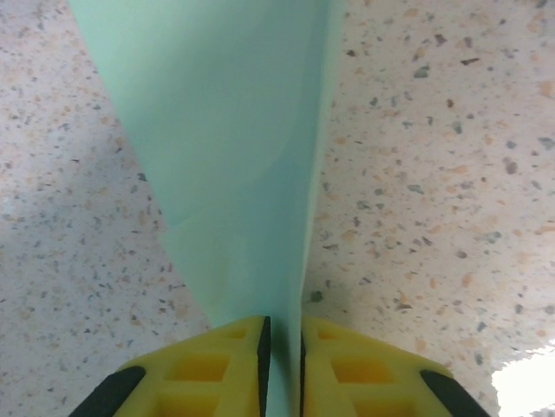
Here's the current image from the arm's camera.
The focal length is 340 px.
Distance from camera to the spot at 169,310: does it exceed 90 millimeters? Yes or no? Yes.
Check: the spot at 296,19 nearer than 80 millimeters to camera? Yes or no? No.
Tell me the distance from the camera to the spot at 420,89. 94 millimeters.
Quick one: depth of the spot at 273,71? 106 millimeters.
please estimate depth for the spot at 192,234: 117 millimeters.
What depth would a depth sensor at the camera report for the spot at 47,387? 135 millimeters.
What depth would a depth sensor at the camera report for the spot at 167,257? 119 millimeters.
